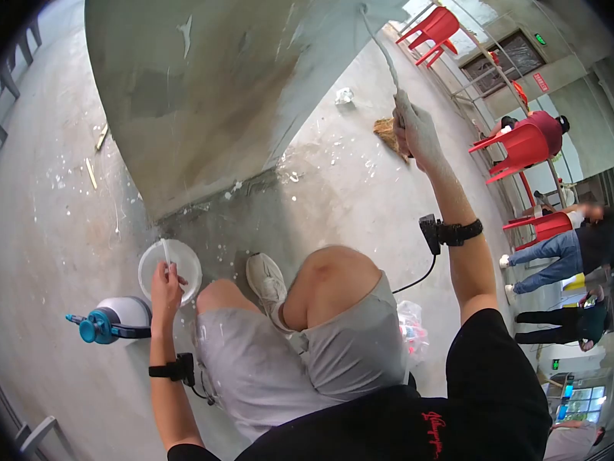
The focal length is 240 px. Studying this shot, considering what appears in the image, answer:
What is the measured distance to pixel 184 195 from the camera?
632 mm

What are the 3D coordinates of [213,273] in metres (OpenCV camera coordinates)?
(-0.302, 0.135, 0.706)

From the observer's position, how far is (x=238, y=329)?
0.412 m

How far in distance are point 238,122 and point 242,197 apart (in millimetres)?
381

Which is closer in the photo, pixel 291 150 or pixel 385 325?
pixel 385 325

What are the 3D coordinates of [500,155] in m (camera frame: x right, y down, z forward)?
(2.749, -1.143, 2.417)

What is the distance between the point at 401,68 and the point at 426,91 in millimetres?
354

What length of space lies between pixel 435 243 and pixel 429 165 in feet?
0.465

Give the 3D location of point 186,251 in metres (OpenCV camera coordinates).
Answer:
(-0.336, 0.053, 0.593)

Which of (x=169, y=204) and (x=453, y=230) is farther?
(x=169, y=204)

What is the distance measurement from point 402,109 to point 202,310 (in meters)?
0.523

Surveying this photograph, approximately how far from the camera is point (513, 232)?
2079 millimetres

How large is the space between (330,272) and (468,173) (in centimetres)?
222.9

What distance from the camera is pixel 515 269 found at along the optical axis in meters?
2.018

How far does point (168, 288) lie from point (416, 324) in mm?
982

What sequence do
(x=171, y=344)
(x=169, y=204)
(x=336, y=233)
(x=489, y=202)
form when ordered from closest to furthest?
(x=171, y=344)
(x=169, y=204)
(x=336, y=233)
(x=489, y=202)

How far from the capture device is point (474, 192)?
1.803m

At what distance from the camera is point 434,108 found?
181.4 cm

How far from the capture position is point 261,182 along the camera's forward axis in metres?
0.862

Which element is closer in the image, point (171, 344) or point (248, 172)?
point (171, 344)

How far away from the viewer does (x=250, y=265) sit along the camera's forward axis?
72.6 centimetres

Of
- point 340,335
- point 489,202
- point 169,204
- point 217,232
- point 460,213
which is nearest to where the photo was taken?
point 340,335

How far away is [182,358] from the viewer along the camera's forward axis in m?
0.364
